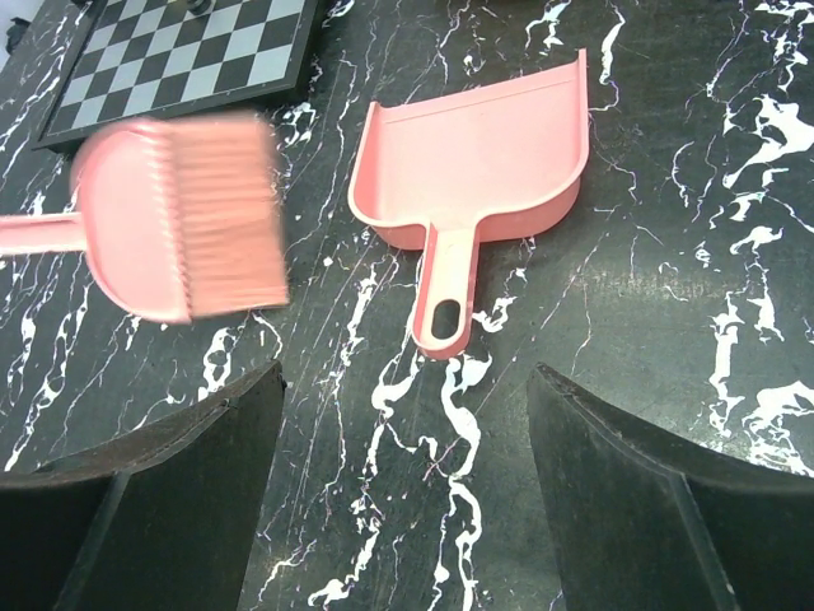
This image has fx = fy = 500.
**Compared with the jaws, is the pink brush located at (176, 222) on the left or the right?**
left

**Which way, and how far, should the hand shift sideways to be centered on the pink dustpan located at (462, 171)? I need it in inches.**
About 1.4 inches to the right, I think.

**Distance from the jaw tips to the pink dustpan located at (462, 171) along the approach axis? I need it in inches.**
Estimated 7.3 inches.

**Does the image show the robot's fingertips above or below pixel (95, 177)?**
In the image, the robot's fingertips are below pixel (95, 177).

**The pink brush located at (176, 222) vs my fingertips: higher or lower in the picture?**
In the picture, the pink brush located at (176, 222) appears higher than the fingertips.

